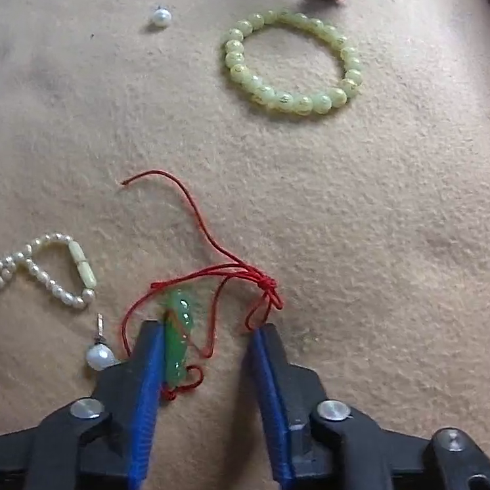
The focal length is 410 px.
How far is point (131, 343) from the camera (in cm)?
12.3
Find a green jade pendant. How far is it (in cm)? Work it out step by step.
Position in the image: (178, 309)
Endpoints: (178, 289), (178, 387)
Size in the image = 387 - 289 = 98 px
True size: about 3.1 cm
Distance from the camera = focal length * true size / size in the image = 410 * 3.1 / 98 = 13.0 cm
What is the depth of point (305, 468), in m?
0.07
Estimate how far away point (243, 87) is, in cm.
15.3
